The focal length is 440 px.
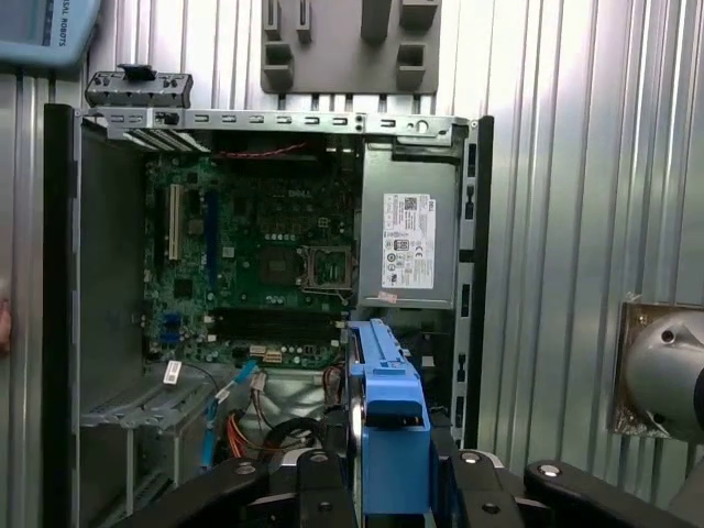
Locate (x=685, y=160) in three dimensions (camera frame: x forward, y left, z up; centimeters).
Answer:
(50.5, -39.2, 12.8)

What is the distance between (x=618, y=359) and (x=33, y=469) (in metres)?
0.73

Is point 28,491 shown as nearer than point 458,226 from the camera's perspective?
No

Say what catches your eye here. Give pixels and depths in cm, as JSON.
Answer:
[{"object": "grey fixture", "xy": [352, 50], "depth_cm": 49.9}, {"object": "motherboard", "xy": [265, 253], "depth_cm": 50.4}, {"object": "disk", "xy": [391, 430], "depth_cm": 13.4}]

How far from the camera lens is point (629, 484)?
0.52 m

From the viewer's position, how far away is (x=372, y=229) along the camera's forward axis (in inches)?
14.11

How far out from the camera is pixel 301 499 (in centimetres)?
9.2

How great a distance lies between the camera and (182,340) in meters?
0.51

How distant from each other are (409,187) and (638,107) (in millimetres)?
344

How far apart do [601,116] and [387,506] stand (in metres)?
0.53

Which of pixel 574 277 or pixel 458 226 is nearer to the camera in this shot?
pixel 458 226

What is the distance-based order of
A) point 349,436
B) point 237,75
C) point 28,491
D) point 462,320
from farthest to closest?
point 28,491 > point 237,75 > point 462,320 > point 349,436

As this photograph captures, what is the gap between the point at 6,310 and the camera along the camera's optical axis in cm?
52.5

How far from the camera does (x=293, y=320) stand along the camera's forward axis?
1.654 feet

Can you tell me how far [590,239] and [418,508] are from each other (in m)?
0.47

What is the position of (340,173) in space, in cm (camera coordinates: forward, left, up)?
(49.5, 1.3, 10.9)

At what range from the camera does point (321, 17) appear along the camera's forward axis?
0.50m

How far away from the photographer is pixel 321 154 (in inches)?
14.41
